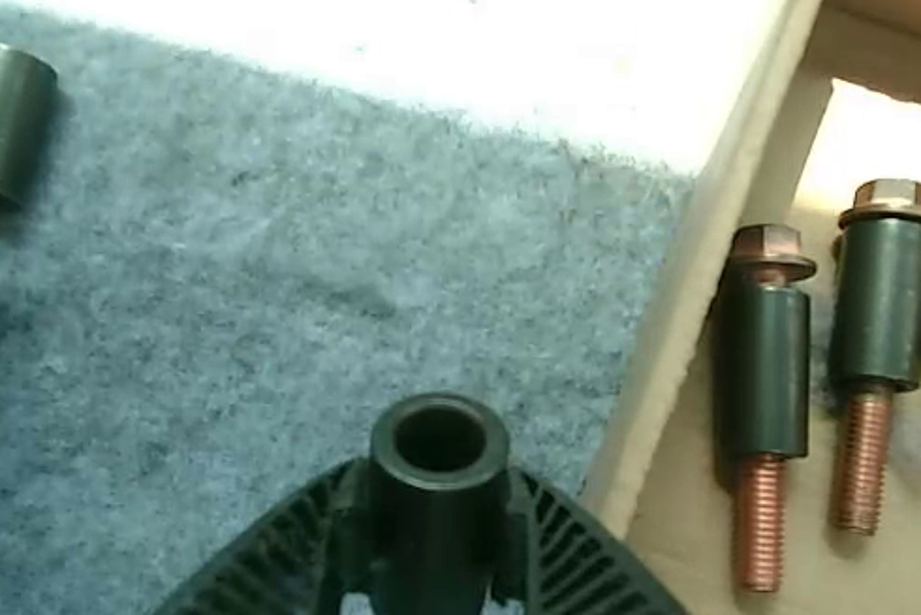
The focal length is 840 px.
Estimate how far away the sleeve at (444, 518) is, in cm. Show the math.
True size ≈ 2.5 cm
Edges: (343, 518), (523, 518)
Apparent size = 523 - 343 = 180 px
Distance = focal length · true size / apparent size = 840 · 2.5 / 180 = 11.7 cm
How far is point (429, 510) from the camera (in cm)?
11.3
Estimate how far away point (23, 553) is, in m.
0.184
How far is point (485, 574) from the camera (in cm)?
12.5
